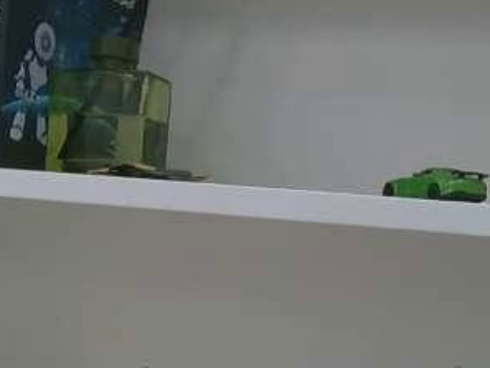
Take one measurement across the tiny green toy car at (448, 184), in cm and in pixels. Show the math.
Physical span ≈ 7.1 cm
Edge pixels: (388, 180), (487, 187)
Span in pixels = √((487 - 388)² + (187 - 180)²) = 99 px
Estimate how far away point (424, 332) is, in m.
0.597
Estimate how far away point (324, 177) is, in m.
0.613
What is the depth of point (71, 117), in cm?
52.9
